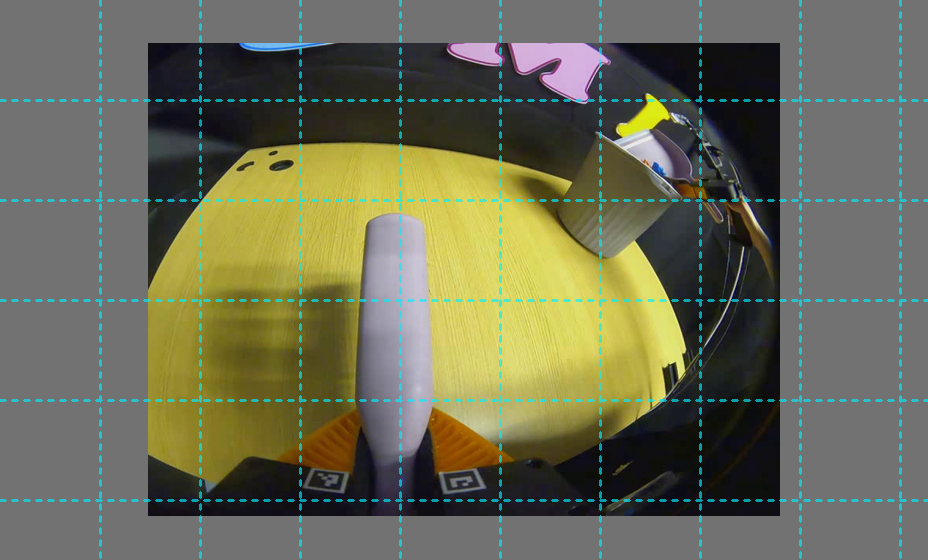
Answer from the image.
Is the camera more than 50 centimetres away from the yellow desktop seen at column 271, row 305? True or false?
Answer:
false
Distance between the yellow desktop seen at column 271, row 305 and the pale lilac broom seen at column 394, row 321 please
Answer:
19.3 centimetres
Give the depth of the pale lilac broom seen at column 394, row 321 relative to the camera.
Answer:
11.5 centimetres
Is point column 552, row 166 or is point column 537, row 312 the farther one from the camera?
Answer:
point column 552, row 166
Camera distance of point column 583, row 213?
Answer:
44.2 centimetres
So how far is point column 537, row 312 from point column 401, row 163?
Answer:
39.6 centimetres
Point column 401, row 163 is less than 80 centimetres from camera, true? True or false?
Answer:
true
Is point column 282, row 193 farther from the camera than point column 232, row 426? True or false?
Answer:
true
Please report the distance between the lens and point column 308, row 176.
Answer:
34.7 centimetres
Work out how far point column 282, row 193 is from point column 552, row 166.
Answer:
66.4 centimetres
